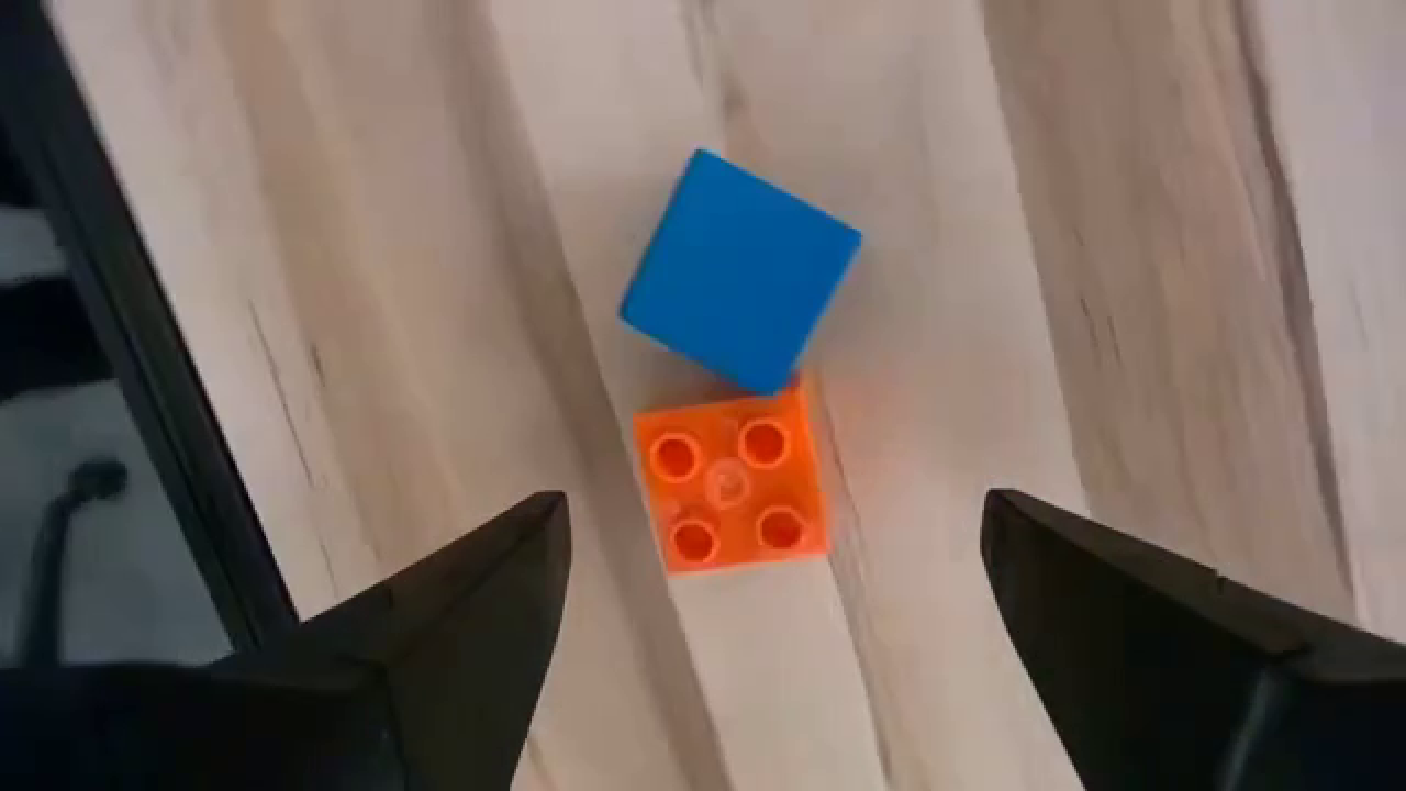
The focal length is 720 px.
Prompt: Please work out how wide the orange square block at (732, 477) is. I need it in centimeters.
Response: Close to 3.2 cm.

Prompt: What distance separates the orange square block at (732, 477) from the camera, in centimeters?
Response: I'd say 12.9 cm.

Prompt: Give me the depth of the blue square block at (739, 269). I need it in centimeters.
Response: 11.8 cm, roughly.

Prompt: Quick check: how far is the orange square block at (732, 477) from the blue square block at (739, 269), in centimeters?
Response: About 3.7 cm.

